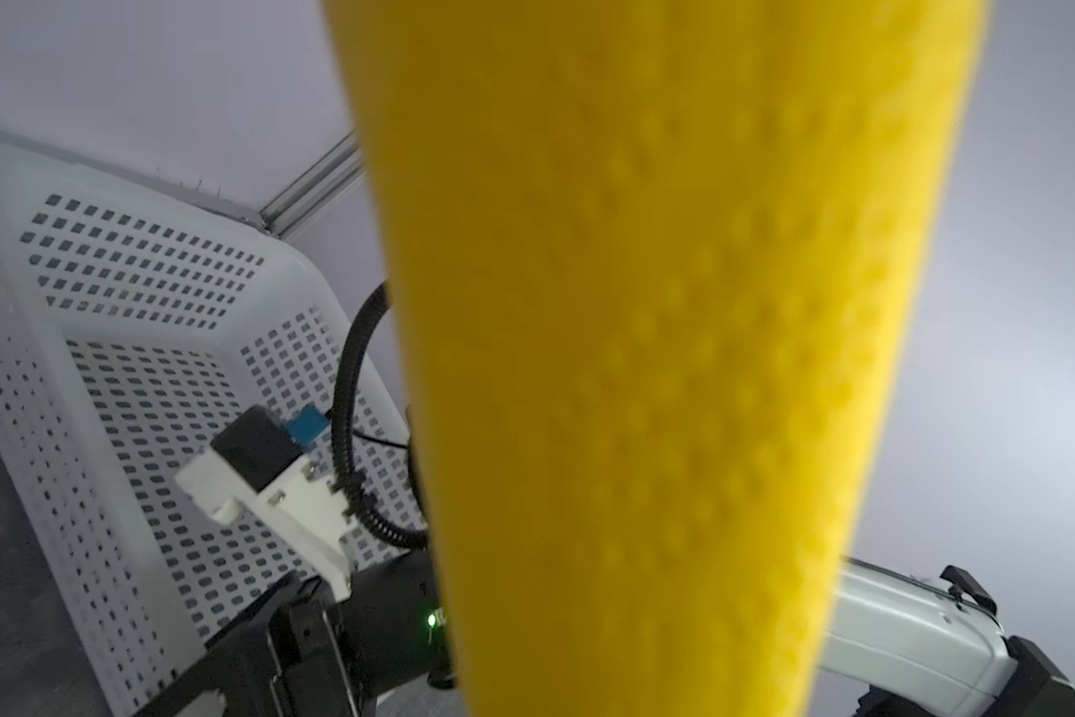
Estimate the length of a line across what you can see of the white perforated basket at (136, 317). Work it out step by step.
Actual span: about 27.6 cm
Edges: (1, 455), (340, 307)
Apparent span = sqrt((340 - 1)^2 + (455 - 307)^2) = 370 px
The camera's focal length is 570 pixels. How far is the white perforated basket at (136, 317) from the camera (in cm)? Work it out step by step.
Distance = focal length * actual span / apparent span = 570 * 27.6 / 370 = 42.5 cm
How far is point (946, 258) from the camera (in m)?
0.643
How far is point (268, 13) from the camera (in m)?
0.520
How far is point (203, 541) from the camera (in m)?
0.407
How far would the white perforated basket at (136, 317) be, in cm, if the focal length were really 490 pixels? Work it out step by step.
Distance = focal length * actual span / apparent span = 490 * 27.6 / 370 = 36.6 cm
